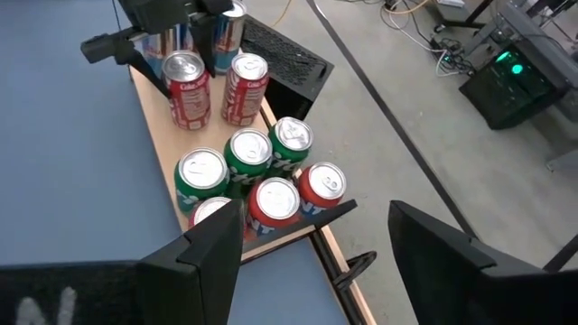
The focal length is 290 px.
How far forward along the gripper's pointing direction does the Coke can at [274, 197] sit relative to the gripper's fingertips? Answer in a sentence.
Along where the gripper points, the separation between its tips and the Coke can at [274, 197] is 0.23 m.

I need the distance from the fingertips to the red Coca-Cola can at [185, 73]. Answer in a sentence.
Measured at the fingertips, my distance to the red Coca-Cola can at [185, 73] is 0.36 m.

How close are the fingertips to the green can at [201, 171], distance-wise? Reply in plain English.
Straight-line range from the fingertips to the green can at [201, 171]: 0.26 m.

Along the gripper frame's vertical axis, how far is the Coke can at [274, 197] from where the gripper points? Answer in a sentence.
The TCP, moving up or down in the tool frame to center on the Coke can at [274, 197], needs to go 0.11 m down.

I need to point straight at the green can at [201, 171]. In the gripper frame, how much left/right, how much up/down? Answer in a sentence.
The in-plane displacement from the gripper axis to the green can at [201, 171] amounts to 0.12 m left and 0.07 m down.

